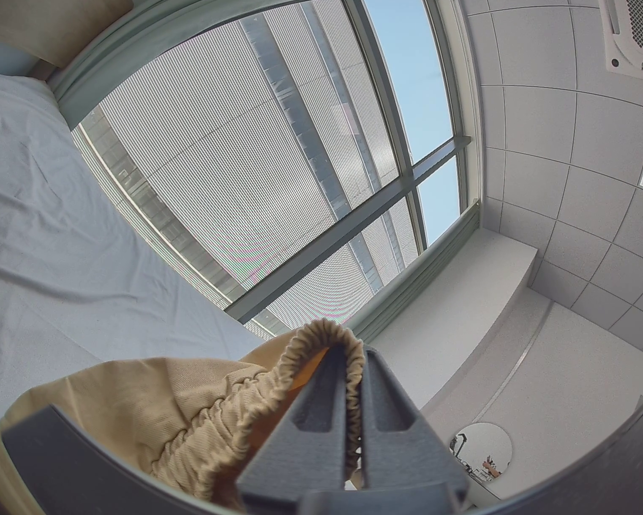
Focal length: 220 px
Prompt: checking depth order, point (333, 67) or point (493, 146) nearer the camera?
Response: Point (333, 67)

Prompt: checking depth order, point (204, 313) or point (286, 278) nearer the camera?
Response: Point (204, 313)

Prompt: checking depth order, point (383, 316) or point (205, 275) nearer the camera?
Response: Point (205, 275)

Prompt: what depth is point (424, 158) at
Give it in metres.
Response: 1.72 m

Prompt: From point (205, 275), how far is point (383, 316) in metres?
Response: 1.52 m

